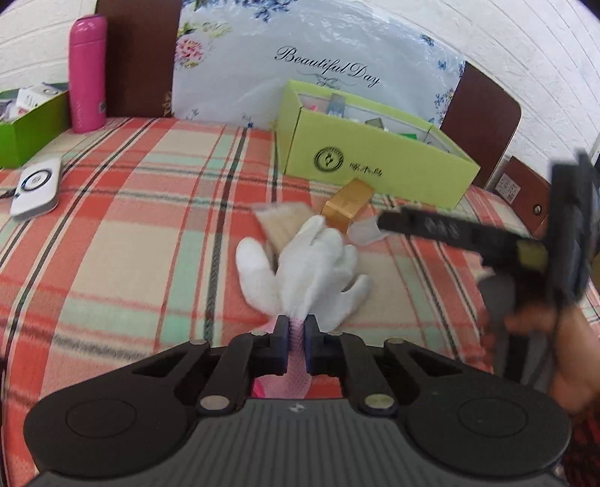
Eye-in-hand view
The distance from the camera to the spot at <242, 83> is 15 inches.
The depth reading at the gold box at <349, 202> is 11 inches.
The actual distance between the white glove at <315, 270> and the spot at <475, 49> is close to 22 inches.
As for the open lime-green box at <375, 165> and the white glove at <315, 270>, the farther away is the open lime-green box.
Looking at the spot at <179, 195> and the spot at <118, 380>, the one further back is the spot at <179, 195>.
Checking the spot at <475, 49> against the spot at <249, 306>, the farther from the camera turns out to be the spot at <475, 49>.
